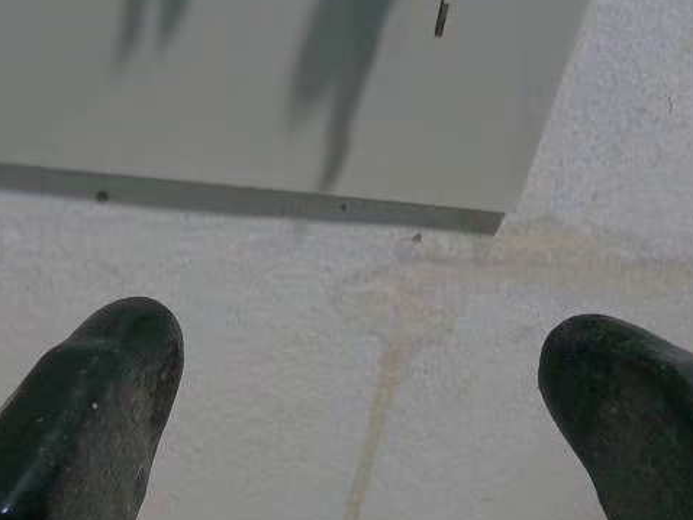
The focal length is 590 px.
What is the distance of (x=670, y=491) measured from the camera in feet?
0.233

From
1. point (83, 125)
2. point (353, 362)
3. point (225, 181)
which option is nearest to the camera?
point (83, 125)

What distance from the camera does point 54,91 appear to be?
18.5 cm

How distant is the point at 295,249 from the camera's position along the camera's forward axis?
0.237 meters

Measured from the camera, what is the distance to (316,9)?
19.3 cm

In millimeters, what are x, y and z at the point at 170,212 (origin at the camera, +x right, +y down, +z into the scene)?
(-65, -18, 217)

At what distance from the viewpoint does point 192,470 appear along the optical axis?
0.923ft

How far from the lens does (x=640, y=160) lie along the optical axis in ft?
0.853

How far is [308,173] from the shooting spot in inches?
8.66

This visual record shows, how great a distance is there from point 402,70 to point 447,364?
0.147 m

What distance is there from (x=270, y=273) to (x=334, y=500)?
0.152 meters

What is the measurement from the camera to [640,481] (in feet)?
0.252

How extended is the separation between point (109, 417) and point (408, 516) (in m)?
0.309

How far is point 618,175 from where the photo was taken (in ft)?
0.857

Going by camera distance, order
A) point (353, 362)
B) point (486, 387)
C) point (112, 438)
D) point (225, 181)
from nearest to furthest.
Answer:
1. point (112, 438)
2. point (225, 181)
3. point (353, 362)
4. point (486, 387)

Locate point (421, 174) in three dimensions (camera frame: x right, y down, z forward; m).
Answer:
(0.029, -0.033, 0.232)

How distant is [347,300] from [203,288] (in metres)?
0.062

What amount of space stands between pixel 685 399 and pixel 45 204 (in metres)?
0.202

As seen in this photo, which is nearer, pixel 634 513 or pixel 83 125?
pixel 634 513

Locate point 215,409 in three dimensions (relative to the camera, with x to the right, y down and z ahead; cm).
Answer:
(-6.0, 6.9, 26.7)

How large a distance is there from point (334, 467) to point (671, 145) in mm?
222

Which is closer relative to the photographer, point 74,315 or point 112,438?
point 112,438
